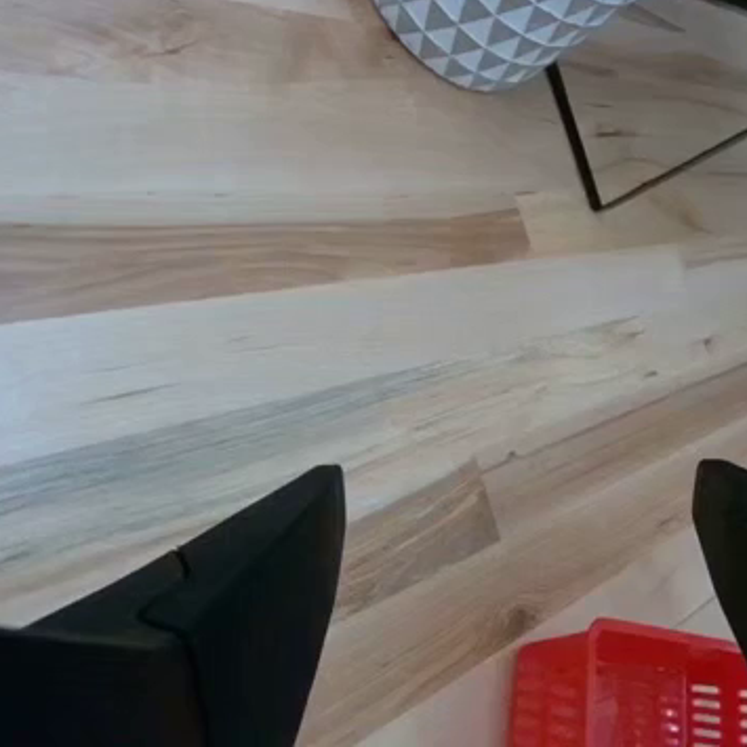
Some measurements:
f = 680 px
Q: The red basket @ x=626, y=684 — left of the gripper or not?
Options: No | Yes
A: No
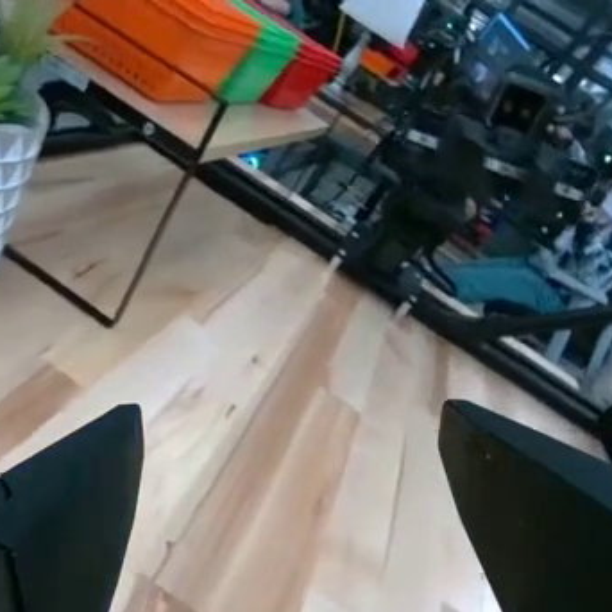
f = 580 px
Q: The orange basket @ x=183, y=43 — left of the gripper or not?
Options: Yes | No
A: Yes
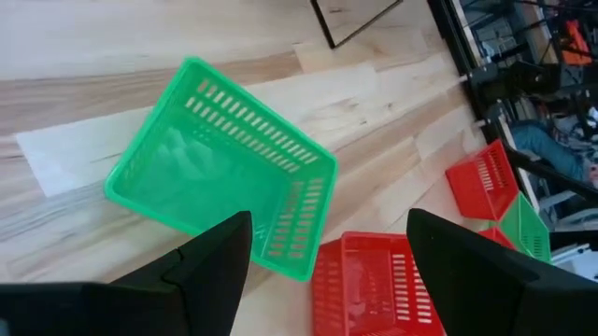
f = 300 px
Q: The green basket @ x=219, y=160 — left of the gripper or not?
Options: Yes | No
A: Yes
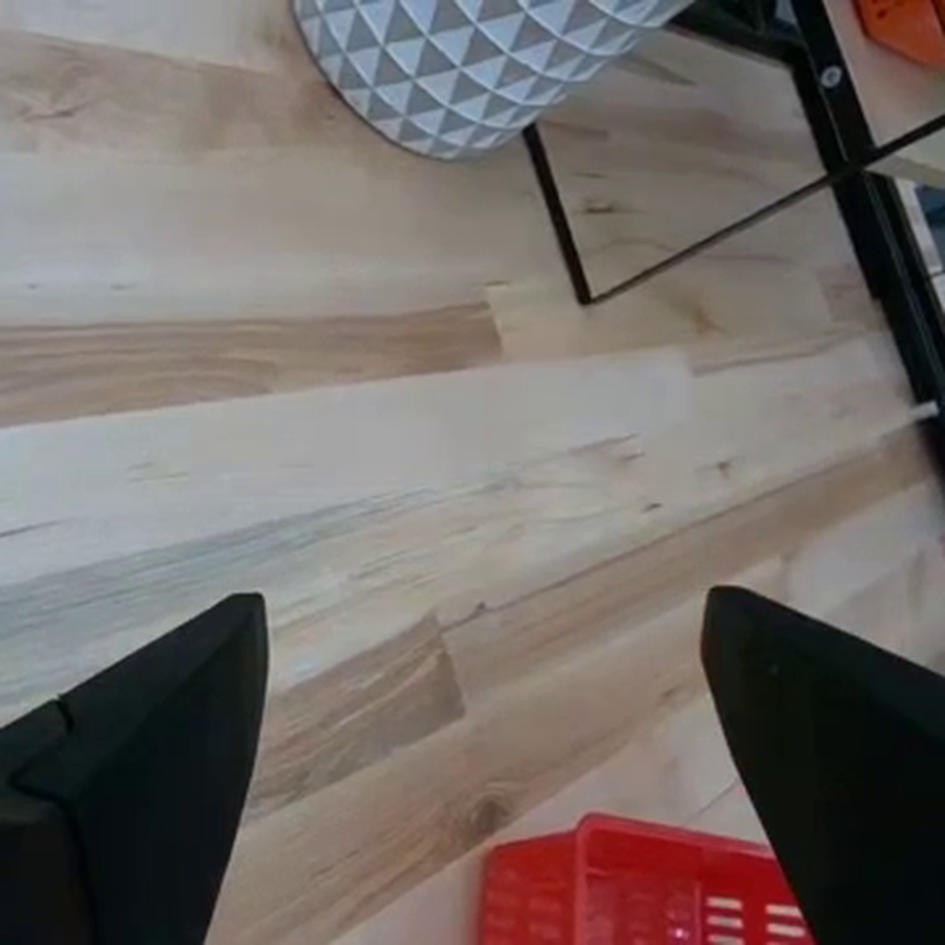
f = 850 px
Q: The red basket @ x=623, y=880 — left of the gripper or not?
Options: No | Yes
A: No
